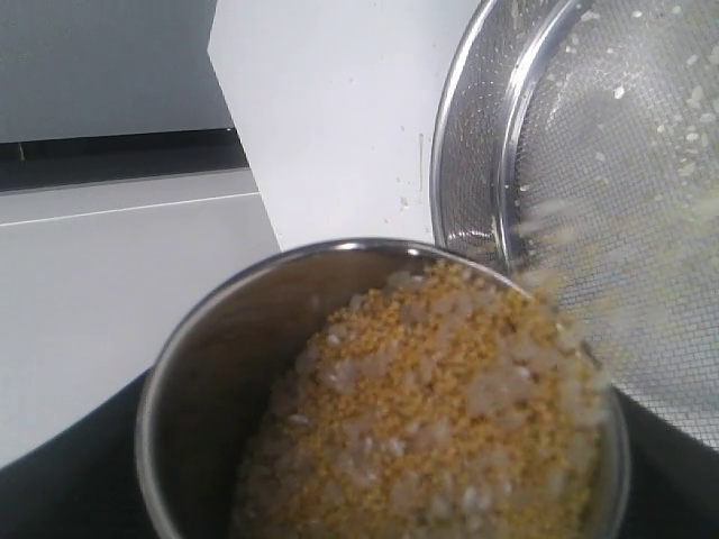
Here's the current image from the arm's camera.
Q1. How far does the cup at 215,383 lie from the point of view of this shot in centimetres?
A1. The picture puts the cup at 215,383 at a depth of 9.7 centimeters.

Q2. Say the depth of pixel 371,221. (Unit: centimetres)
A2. Pixel 371,221 sits 41.9 centimeters from the camera.

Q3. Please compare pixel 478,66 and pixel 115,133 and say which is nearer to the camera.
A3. Of pixel 478,66 and pixel 115,133, the shallower in depth is pixel 478,66.

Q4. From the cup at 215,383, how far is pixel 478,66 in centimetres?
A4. The distance separating the cup at 215,383 and pixel 478,66 is roughly 18.8 centimeters.

